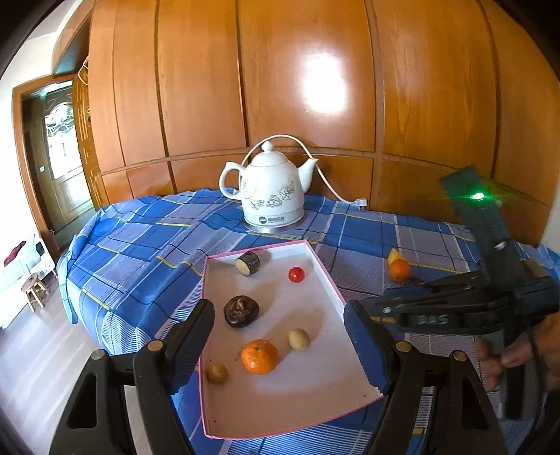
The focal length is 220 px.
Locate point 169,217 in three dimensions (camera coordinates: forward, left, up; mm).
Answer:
(620, 346, 85)

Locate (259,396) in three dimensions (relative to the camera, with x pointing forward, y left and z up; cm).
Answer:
(19.2, 2.1, -16.6)

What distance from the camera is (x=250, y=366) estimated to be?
20.1 centimetres

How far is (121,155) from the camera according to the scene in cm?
83.1

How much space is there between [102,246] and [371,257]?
746 millimetres

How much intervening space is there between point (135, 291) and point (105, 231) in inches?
18.03

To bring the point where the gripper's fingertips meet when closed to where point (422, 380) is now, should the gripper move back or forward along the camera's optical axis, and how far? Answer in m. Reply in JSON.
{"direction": "back", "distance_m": 0.081}

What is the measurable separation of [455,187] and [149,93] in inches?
38.91

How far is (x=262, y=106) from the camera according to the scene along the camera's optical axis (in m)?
0.530

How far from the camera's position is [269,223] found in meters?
0.480

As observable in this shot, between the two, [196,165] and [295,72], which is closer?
[295,72]

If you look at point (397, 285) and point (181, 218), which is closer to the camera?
point (397, 285)

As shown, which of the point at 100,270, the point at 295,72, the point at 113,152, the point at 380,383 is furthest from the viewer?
the point at 113,152

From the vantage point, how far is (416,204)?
1.706 feet

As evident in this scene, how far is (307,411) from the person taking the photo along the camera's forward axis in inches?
6.83

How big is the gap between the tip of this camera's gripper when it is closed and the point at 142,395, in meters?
0.097

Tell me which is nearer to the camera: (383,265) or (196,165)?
(383,265)

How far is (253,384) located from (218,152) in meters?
0.679

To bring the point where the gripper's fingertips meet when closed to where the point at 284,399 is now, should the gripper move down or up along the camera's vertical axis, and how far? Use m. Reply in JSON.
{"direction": "down", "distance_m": 0.132}

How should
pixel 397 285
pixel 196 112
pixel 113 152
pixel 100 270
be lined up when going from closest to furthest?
pixel 397 285, pixel 100 270, pixel 196 112, pixel 113 152

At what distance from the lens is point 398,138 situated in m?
0.448

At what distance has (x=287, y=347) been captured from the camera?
0.245m

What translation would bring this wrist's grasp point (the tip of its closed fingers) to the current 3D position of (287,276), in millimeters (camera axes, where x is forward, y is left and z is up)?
(225, -15, -19)

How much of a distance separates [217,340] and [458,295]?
0.882ft

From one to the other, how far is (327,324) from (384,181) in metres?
0.446

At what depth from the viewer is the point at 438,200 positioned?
0.484 m

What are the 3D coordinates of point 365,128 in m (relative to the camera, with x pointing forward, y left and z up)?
(0.470, -0.227, 0.301)
